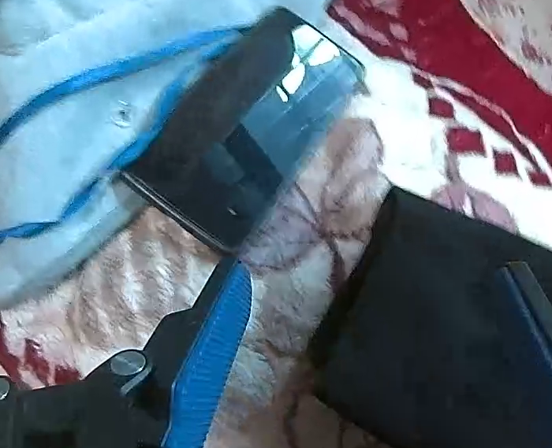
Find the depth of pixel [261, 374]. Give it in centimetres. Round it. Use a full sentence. Pixel [261, 374] sits 22 cm from the camera.
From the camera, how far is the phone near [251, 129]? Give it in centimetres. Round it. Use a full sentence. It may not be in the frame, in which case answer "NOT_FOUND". Along the camera's viewing axis, the phone near [251, 129] is 26 cm out.
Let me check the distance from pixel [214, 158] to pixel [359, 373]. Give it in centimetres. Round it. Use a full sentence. The distance of pixel [214, 158] from pixel [359, 373] is about 13 cm.
